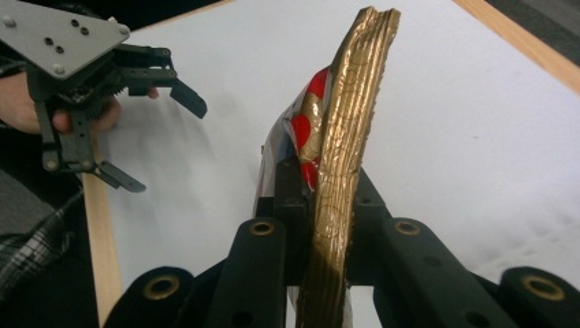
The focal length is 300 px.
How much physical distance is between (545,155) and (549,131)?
3.0 centimetres

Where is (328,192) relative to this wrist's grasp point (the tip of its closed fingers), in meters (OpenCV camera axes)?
(0.001, 0.001, -0.035)

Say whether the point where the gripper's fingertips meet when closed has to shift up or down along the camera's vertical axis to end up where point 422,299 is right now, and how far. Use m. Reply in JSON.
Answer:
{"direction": "down", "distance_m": 0.017}

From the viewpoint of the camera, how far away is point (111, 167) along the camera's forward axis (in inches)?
9.54

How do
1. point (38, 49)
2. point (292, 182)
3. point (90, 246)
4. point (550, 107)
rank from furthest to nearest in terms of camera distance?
point (550, 107), point (90, 246), point (38, 49), point (292, 182)

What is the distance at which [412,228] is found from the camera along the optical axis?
7.3 centimetres

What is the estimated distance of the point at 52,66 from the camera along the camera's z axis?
0.652ft

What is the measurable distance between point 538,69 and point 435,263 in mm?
405

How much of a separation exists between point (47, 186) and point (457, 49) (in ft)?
1.850

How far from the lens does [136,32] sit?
430 mm

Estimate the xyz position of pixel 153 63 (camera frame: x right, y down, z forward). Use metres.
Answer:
(-0.128, -0.095, 0.279)

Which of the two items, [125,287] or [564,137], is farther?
[564,137]

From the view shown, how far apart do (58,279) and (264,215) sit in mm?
321

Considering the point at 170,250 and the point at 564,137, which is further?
the point at 564,137

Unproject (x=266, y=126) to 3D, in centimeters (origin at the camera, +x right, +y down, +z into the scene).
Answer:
(-2.6, -4.2, 33.3)

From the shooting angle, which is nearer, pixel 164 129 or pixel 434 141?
pixel 434 141

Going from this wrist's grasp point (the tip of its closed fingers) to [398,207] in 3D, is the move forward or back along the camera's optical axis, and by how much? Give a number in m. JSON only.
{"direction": "forward", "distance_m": 0.166}

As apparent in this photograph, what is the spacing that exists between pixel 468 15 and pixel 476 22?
16mm

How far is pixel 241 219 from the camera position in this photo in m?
0.284

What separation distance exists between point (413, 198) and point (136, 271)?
265mm

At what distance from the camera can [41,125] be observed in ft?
0.728

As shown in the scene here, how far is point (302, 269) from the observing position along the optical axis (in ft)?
0.268

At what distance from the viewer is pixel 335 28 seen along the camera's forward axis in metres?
0.399

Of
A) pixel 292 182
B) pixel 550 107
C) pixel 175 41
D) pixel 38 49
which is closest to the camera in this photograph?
pixel 292 182

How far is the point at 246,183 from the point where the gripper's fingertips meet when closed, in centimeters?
19.6

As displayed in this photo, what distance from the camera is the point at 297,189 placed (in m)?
0.087

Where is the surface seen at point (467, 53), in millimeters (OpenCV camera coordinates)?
(218, -135, 362)
